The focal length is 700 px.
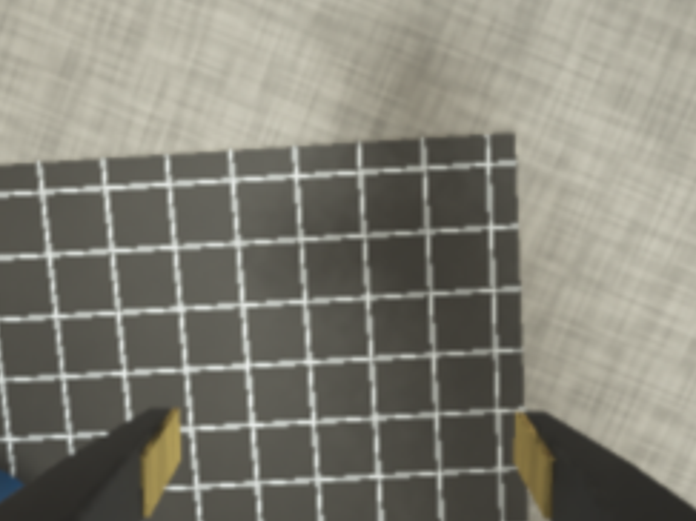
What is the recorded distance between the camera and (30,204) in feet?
1.073

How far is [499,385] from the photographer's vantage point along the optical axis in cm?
34.0

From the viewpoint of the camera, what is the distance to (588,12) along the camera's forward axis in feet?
1.030

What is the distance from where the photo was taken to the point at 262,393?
0.341 m
